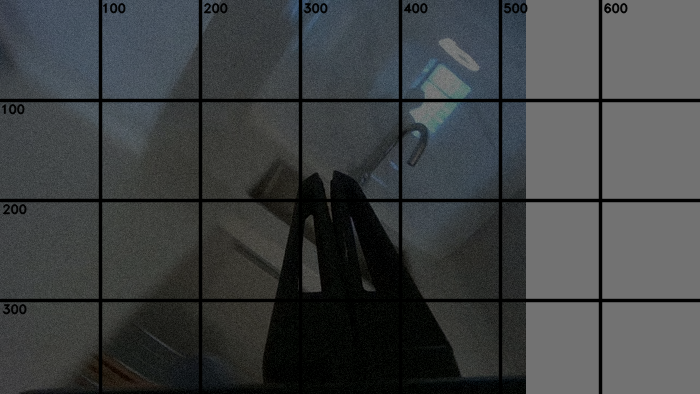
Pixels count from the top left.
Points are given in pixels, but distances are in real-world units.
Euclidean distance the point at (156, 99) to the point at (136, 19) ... 108 millimeters.
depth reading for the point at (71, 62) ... 564 millimeters.
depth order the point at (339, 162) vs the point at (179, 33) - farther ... The point at (339, 162).
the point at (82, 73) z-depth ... 567 millimeters.
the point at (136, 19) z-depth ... 509 millimeters.
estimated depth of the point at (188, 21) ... 492 millimeters.
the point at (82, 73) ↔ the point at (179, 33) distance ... 175 millimeters.
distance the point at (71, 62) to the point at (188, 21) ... 203 millimeters.
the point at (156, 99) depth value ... 553 millimeters.
